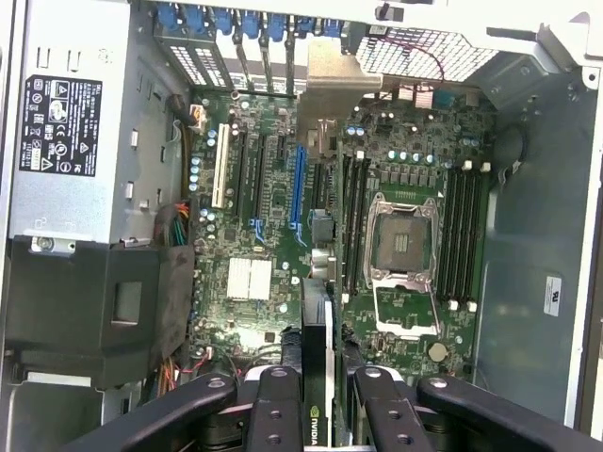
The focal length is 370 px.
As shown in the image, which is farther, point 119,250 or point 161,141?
point 161,141

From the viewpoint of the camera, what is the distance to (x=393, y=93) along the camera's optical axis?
0.380 meters

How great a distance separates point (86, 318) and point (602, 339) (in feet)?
1.156

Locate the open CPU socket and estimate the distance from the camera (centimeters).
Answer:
(402, 241), 39.7 centimeters

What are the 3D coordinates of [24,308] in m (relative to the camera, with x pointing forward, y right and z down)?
(0.245, -0.185, 0.052)

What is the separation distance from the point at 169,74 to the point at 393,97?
0.717 ft

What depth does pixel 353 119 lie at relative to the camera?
396 millimetres

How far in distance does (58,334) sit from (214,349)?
173 millimetres

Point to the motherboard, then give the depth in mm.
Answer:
(255, 282), 388 mm

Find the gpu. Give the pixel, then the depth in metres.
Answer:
[318,319], 0.137 metres

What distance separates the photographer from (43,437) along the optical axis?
26.4 centimetres

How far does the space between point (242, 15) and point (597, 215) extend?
0.287 metres

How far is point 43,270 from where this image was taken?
245mm

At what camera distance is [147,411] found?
0.083 m

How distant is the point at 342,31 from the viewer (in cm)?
28.4

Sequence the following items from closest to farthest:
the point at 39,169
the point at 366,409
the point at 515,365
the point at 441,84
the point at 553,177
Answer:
the point at 366,409 < the point at 39,169 < the point at 553,177 < the point at 515,365 < the point at 441,84

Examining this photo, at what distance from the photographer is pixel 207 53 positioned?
0.999 feet

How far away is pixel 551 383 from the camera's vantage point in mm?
273

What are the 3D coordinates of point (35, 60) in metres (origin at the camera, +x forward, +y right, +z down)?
(0.243, -0.176, -0.112)
